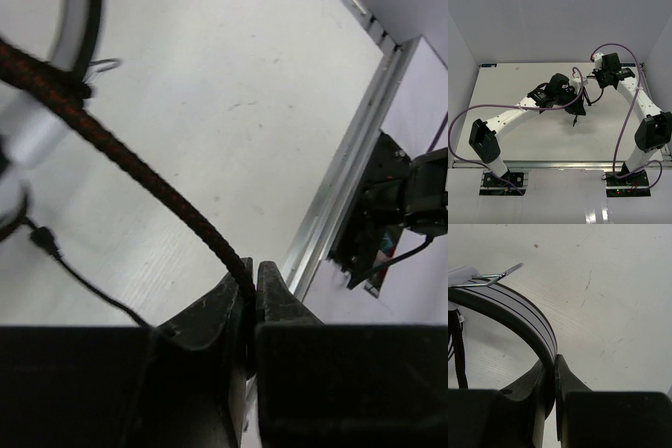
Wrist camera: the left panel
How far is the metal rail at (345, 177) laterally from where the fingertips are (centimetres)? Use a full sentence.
To be in line with the metal rail at (345, 177), the fingertips should slide 10.7 centimetres to the right.

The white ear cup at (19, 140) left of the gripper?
yes

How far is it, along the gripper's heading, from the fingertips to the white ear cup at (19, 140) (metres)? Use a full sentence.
Ignoring sideways offset, the white ear cup at (19, 140) is ahead of the fingertips along the gripper's pointing direction by 0.041 metres.

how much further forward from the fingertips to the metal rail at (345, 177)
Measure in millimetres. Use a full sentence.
The metal rail at (345, 177) lies ahead of the gripper tips, along the gripper axis, by 287 millimetres.

